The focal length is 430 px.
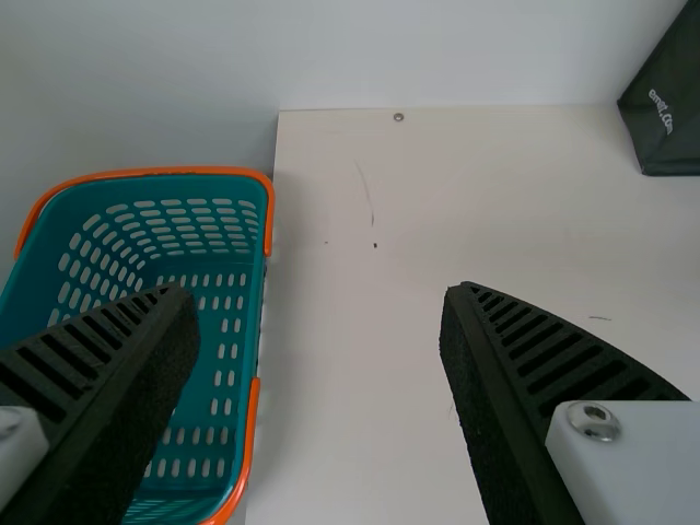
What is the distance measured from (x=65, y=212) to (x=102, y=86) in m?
0.196

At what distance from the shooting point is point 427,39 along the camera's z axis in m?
0.525

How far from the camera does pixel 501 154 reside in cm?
56.7

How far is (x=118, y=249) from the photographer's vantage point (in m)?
0.580

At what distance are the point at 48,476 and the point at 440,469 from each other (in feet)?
1.278

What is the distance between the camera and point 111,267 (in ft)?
1.866

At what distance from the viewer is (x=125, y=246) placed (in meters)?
0.587

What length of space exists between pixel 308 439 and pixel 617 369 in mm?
371

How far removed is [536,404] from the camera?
7.6 cm

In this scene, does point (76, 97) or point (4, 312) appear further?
point (76, 97)

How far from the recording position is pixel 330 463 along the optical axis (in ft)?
1.301

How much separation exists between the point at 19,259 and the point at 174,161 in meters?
0.319

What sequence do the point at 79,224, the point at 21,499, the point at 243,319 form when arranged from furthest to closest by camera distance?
the point at 243,319, the point at 79,224, the point at 21,499

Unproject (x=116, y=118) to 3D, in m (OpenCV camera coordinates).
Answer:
(-0.344, -0.202, 0.623)

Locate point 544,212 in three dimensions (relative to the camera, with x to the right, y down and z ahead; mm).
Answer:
(238, -53, 522)

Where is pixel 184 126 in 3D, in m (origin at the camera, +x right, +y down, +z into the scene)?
(-0.250, -0.195, 0.639)

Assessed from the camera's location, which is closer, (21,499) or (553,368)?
(21,499)

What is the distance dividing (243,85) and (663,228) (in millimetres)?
562

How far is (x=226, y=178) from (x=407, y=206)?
0.734 ft

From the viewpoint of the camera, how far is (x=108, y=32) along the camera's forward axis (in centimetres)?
50.8

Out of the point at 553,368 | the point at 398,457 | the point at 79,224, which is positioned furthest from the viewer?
the point at 79,224

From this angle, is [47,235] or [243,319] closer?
[47,235]

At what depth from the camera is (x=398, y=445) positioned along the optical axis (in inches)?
15.82
